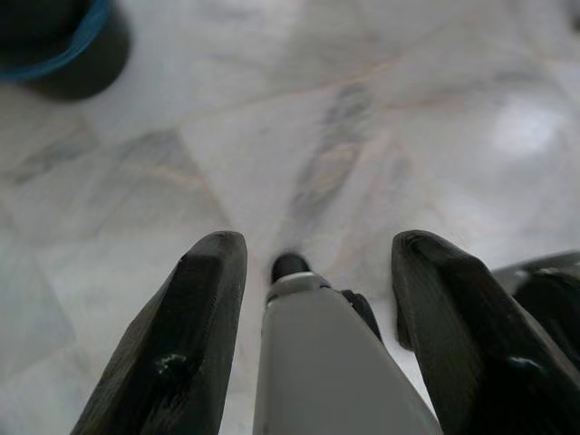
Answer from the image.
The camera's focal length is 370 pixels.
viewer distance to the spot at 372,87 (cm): 64.3
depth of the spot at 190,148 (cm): 62.9
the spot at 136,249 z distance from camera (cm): 62.0
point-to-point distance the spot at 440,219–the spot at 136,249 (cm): 52.0
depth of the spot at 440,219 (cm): 63.3
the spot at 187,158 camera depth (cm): 62.8
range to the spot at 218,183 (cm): 62.7
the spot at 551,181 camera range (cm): 64.7
